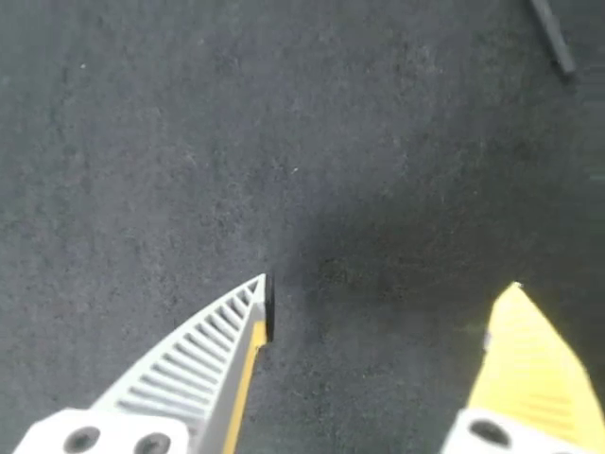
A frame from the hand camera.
sensor-to-surface at (245,165) distance - 0.14 meters.
true distance the surface at (67,202) to the surface at (245,165) - 0.06 meters.
the surface at (168,152) camera depth - 0.14 meters.
viewer distance to the surface at (78,398) - 0.15 meters.
camera-to-surface at (389,421) distance - 0.14 meters.
depth reading for the surface at (404,89) - 0.13 meters.
Distance (the surface at (385,382), the surface at (168,152)) - 0.10 meters.
depth at the surface at (385,382) - 0.14 meters.
